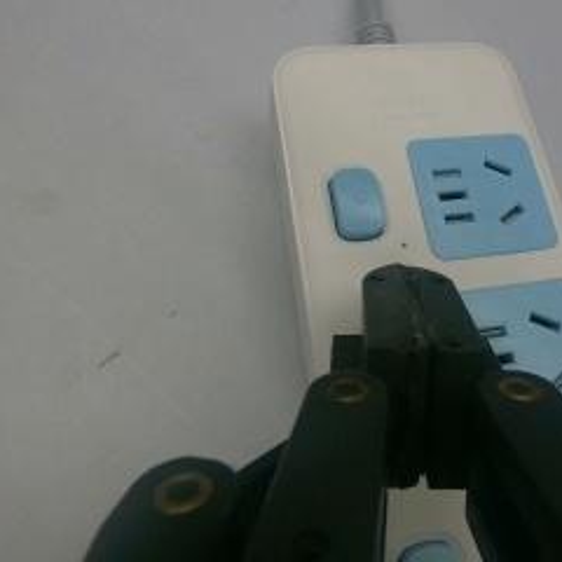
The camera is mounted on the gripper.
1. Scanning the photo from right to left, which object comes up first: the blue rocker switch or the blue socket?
The blue socket.
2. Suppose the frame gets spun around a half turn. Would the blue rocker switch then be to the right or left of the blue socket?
Right.
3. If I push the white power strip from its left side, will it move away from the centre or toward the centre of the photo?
Away from the centre.
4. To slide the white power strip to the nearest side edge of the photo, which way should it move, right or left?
Right.
